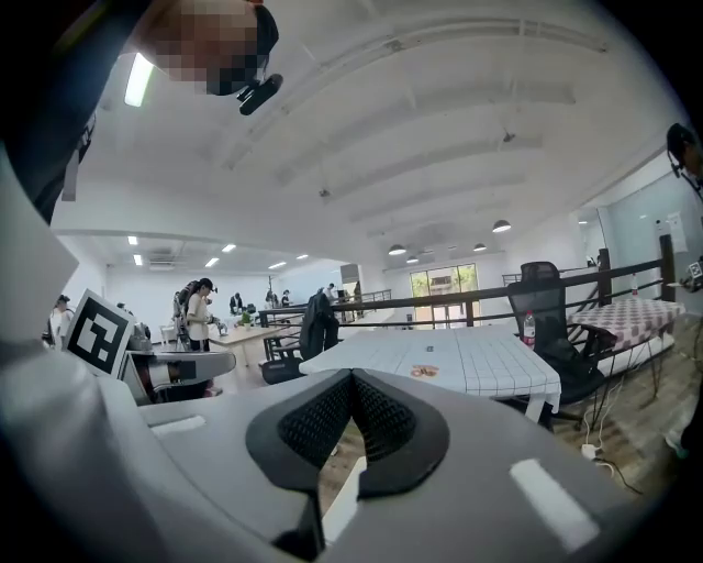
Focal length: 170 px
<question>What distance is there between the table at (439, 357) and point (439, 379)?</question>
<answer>0.21 metres</answer>
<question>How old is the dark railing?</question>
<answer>The photo can't show its age.</answer>
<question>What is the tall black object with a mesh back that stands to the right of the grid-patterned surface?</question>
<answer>It is an office chair.</answer>
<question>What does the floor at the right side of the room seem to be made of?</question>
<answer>It seems to be made of wood or wood-look planks.</answer>
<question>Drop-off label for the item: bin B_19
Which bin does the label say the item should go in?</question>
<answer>Bin B_19</answer>
